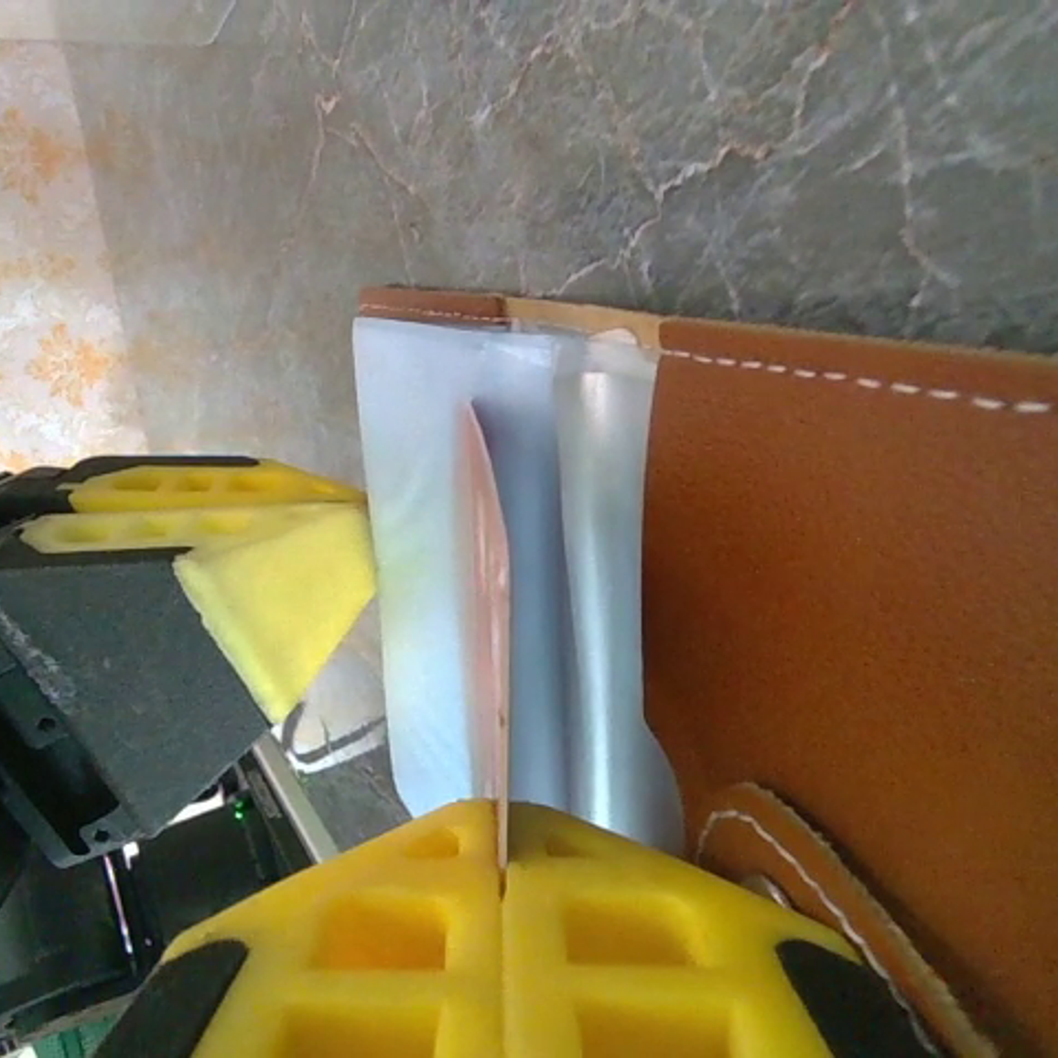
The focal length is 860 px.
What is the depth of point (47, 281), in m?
0.606
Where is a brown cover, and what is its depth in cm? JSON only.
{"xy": [924, 563], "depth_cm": 6.2}
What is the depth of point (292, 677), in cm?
15.3
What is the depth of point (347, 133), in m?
0.161
